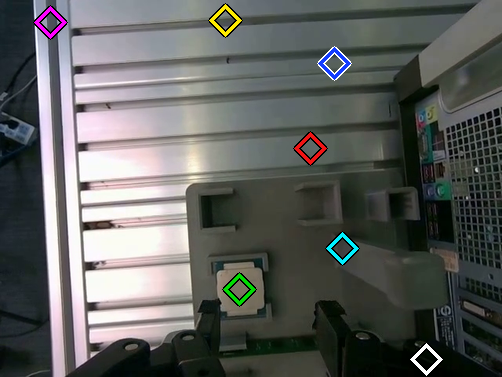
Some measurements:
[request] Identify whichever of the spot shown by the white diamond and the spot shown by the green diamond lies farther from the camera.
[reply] the spot shown by the green diamond
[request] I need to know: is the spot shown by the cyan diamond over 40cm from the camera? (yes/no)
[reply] no
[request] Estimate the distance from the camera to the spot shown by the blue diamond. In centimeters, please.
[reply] approximately 32.0cm
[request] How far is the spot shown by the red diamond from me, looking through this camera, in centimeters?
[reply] approximately 31.6cm
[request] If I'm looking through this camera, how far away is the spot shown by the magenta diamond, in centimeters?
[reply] approximately 31.5cm
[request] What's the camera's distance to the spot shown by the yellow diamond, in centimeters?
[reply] approximately 31.9cm
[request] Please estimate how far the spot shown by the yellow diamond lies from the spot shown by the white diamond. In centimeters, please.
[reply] approximately 33.1cm
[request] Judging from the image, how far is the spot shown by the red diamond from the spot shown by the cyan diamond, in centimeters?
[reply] approximately 10.4cm
